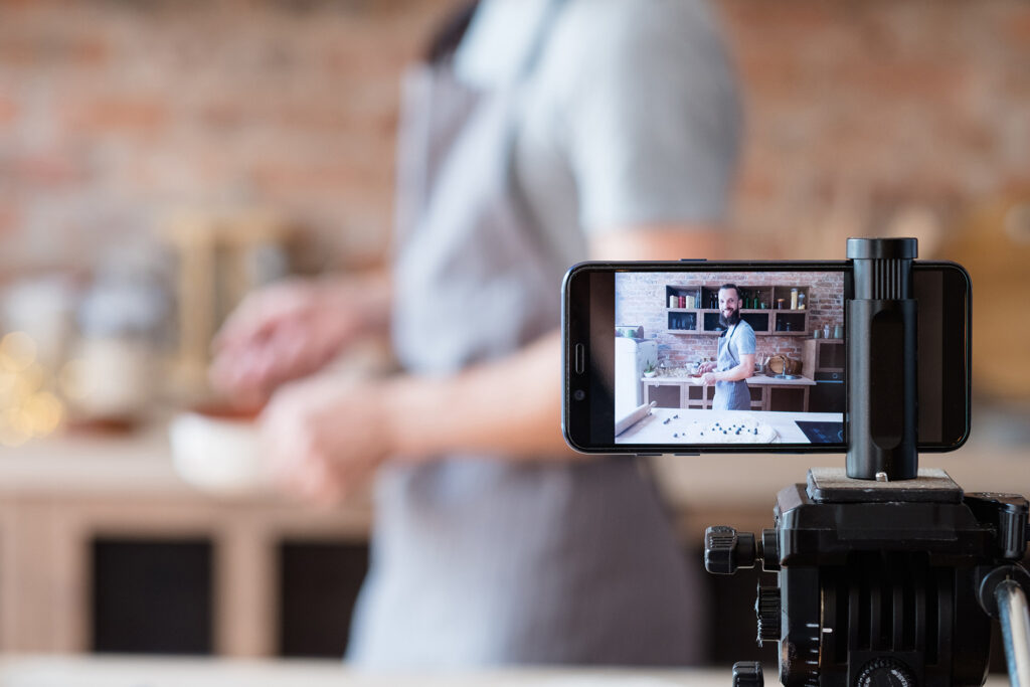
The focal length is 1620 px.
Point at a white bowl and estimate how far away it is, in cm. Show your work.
Location: (217, 454)
Opposite edges: (169, 425), (269, 482)
Size in the image = √((269 − 169)² + (482 − 425)²) = 115 px
Physical size ≈ 10.8 cm
Depth = focal length × physical size ÷ size in the image = 1620 × 10.8 ÷ 115 = 152.1 cm
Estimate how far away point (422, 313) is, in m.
1.28
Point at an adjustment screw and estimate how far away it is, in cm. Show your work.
Location: (767, 614)
Opposite edges: (767, 587), (767, 641)
Size in the image = 641 − 587 = 54 px
Physical size ≈ 2.1 cm
Depth = focal length × physical size ÷ size in the image = 1620 × 2.1 ÷ 54 = 63.0 cm
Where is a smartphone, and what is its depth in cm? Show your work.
Location: (751, 338)
Opposite edges: (562, 362), (968, 353)
Size in the image = √((968 − 562)² + (362 − 353)²) = 406 px
Physical size ≈ 16.1 cm
Depth = focal length × physical size ÷ size in the image = 1620 × 16.1 ÷ 406 = 64.2 cm
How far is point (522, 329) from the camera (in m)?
1.23
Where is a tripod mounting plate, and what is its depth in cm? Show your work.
Location: (882, 490)
Opposite edges: (808, 486), (960, 490)
Size in the image = √((960 − 808)² + (490 − 486)²) = 152 px
Physical size ≈ 5.9 cm
Depth = focal length × physical size ÷ size in the image = 1620 × 5.9 ÷ 152 = 62.9 cm
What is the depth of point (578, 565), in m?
1.24
